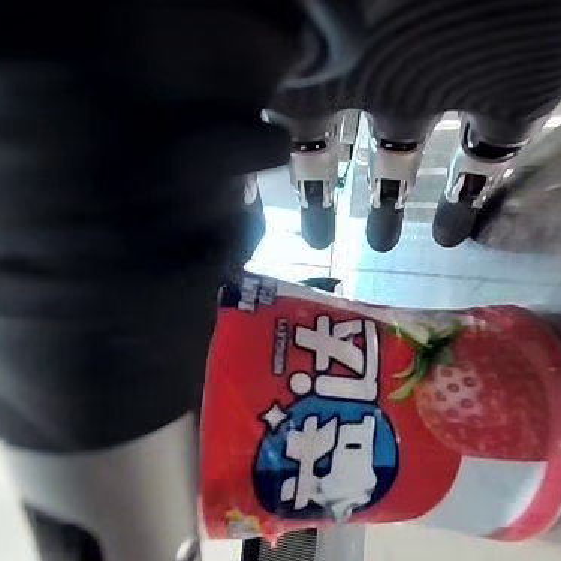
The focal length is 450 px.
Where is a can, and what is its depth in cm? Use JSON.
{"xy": [349, 412], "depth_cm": 8.7}
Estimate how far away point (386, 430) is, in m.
0.090
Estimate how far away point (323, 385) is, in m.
0.087
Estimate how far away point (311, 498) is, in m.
0.088
